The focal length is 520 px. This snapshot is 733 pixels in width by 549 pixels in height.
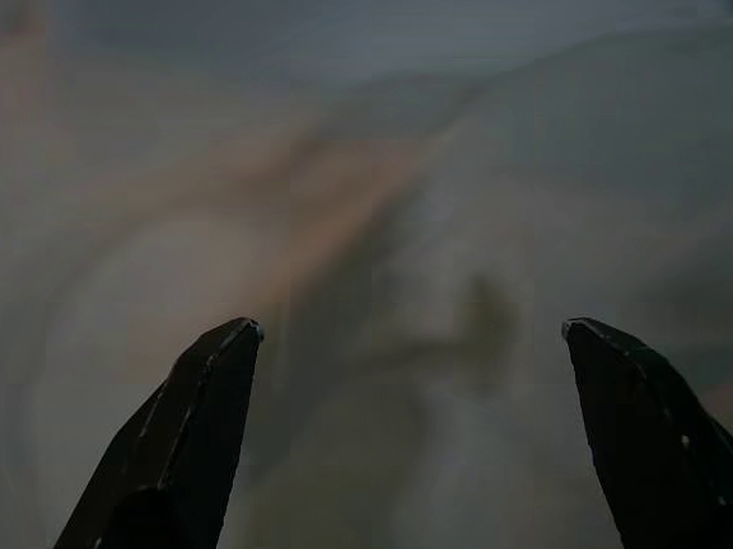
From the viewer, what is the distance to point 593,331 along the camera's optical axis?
0.10 meters

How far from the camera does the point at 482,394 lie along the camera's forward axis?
0.16 metres

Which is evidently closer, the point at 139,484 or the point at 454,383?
the point at 139,484

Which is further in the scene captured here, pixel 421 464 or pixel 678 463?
pixel 421 464

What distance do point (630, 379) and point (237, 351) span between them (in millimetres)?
69

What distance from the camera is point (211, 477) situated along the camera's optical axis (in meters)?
0.08

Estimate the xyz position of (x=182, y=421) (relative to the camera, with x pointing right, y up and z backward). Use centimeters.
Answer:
(-2.6, -2.1, -7.3)

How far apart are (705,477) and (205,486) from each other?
70 mm

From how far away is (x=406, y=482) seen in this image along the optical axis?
0.15 metres

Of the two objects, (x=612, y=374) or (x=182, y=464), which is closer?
(x=182, y=464)

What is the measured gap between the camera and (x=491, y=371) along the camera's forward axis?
0.541 feet

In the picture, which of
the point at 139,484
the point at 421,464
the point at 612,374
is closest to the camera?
the point at 139,484

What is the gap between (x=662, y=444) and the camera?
0.244 feet

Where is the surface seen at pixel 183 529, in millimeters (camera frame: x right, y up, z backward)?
(-25, -35, -70)

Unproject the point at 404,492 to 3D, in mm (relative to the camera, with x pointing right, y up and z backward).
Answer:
(11, -63, -147)

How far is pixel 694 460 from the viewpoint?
0.07 m

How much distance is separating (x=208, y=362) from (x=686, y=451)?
0.07 m

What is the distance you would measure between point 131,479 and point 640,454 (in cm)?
7.4

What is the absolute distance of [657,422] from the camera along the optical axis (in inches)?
2.99

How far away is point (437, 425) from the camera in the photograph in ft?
0.52

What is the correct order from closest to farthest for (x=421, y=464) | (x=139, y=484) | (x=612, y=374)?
(x=139, y=484) → (x=612, y=374) → (x=421, y=464)

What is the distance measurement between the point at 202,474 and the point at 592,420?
0.07 metres

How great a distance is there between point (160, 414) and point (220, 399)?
0.01 metres
